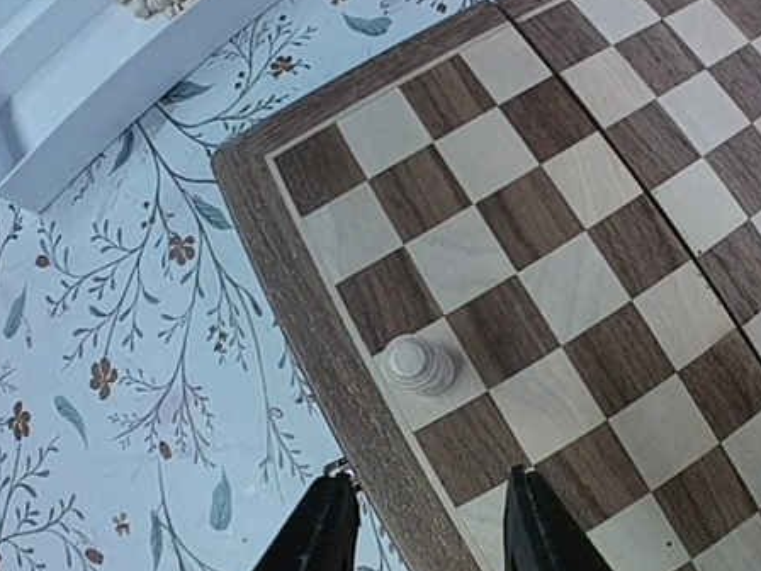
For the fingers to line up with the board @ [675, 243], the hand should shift 93 mm right.
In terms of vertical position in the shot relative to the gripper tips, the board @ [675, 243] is further up.
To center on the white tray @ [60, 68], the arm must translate left.
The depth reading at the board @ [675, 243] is 197 mm.
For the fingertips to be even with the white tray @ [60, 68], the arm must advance 255 mm.
